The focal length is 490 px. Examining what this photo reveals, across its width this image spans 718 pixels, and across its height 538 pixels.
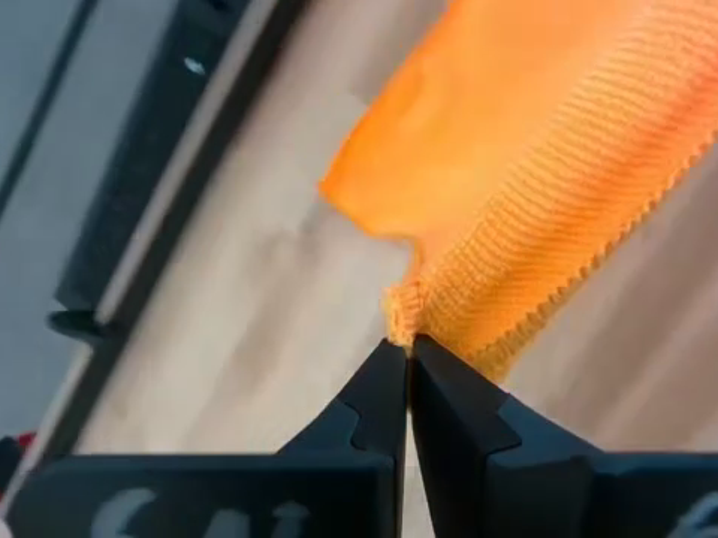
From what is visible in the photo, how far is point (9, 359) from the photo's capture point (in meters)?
1.667

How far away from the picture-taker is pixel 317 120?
0.389m

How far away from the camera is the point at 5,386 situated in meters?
1.673

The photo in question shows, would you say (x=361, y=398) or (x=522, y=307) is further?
(x=522, y=307)

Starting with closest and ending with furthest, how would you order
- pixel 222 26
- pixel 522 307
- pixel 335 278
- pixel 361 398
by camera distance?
pixel 361 398, pixel 522 307, pixel 335 278, pixel 222 26

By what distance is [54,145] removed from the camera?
5.295 feet

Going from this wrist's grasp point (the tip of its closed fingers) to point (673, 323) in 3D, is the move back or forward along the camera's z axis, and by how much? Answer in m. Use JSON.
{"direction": "forward", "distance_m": 0.194}

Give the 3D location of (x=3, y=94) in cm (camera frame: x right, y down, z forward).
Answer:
(-126.0, -61.8, 170.5)

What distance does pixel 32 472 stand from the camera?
0.459m

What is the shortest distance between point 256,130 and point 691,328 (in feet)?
1.144

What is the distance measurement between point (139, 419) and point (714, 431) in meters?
0.447

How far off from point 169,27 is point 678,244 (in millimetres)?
768

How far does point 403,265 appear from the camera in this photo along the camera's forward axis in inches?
14.28

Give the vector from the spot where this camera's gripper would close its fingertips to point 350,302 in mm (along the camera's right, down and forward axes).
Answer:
(-17, 6, 267)

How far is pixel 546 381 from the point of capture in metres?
0.327

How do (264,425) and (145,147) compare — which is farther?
(145,147)

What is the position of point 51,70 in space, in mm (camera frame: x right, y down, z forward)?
(-1039, -670, 1627)

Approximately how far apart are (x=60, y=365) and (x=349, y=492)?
1.857 metres

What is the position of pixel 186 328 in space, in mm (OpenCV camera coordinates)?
(-153, 52, 427)

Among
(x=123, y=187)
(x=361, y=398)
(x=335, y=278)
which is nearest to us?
(x=361, y=398)

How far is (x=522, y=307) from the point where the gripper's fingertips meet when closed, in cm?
3.8

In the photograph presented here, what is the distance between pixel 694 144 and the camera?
126 millimetres

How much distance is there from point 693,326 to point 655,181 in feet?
0.735

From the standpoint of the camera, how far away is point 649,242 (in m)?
0.309

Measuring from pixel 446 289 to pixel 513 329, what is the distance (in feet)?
0.073

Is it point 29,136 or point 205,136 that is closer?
point 205,136

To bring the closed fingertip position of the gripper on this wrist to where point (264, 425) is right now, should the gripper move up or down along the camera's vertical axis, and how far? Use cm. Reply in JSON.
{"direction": "down", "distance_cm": 10.9}
